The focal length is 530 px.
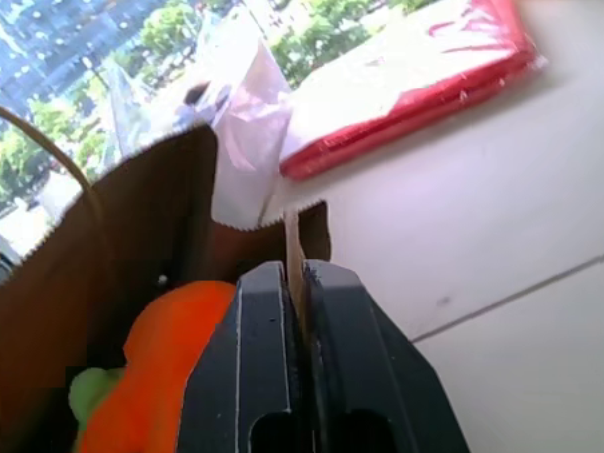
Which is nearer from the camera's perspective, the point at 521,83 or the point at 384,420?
the point at 384,420

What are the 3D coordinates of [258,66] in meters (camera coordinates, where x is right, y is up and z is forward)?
(-0.043, 0.155, 0.511)

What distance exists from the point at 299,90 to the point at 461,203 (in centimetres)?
22.4

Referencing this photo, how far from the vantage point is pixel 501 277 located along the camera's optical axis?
29.3cm

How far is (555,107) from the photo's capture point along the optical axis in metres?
0.38

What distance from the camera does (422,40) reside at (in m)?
0.53

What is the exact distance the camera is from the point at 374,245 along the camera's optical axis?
1.221ft

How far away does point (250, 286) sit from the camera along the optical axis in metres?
0.09

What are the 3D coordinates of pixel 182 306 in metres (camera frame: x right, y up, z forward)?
(-0.045, -0.030, 0.191)

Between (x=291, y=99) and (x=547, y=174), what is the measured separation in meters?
0.25

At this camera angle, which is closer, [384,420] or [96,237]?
[384,420]

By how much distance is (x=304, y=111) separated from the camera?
1.671ft

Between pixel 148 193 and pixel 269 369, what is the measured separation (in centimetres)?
20.0

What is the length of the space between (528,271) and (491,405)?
0.08 m

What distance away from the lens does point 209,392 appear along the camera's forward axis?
0.215ft

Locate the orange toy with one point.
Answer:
[151,390]

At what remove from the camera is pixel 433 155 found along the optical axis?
414mm
